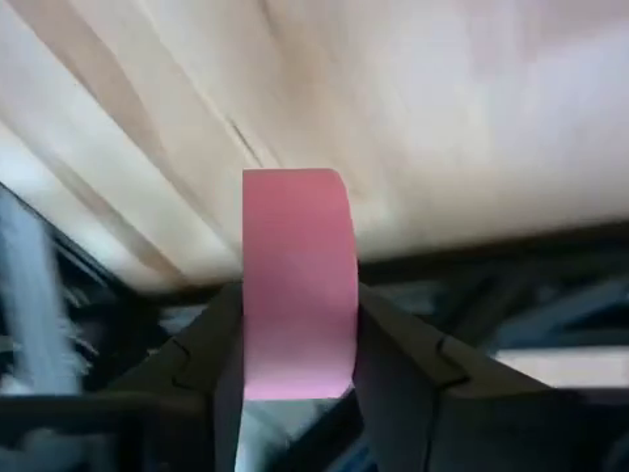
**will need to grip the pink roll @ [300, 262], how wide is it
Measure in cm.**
2.4 cm

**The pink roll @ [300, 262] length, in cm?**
5.4 cm

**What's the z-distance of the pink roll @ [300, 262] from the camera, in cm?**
9.1 cm

